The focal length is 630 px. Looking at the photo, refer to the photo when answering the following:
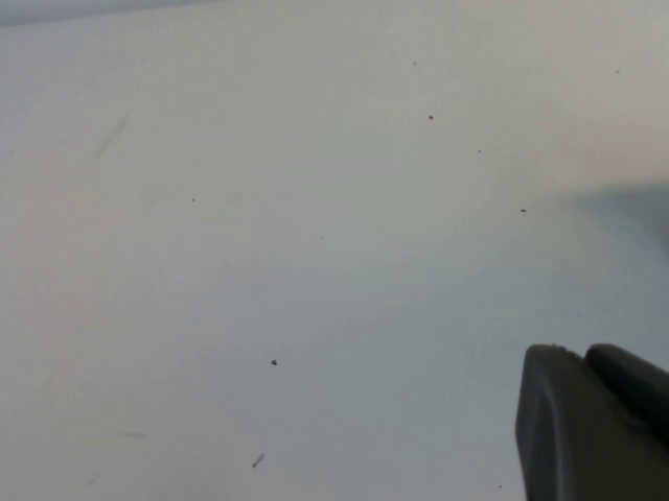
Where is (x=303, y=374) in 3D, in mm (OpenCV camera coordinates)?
(-12, 51, 278)

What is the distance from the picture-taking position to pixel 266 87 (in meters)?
0.462

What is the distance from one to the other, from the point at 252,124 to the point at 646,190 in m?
0.245

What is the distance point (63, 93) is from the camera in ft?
1.640

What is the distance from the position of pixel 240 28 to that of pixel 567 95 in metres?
0.279

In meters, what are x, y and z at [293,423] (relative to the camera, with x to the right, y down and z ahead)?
(-0.015, 0.068, 0.261)

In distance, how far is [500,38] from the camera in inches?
18.06

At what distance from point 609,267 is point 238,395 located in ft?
0.583

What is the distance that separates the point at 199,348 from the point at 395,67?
0.261 metres

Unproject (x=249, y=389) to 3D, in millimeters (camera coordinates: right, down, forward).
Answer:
(-36, 57, 277)

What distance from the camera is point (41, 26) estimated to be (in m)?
0.606

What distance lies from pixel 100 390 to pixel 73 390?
0.014 metres

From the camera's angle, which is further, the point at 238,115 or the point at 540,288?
the point at 238,115

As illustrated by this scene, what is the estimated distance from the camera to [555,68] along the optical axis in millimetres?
419

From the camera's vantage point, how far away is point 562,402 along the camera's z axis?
0.083 metres

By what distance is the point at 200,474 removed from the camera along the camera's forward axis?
0.825 feet

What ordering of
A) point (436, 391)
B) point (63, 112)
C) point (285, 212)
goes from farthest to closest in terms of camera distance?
point (63, 112) > point (285, 212) > point (436, 391)

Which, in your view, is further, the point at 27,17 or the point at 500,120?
the point at 27,17

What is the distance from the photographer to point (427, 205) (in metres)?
0.344

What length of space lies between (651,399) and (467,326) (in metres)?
0.196

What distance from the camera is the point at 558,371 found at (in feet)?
0.311

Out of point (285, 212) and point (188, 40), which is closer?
point (285, 212)

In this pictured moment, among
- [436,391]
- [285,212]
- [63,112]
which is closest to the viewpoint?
[436,391]
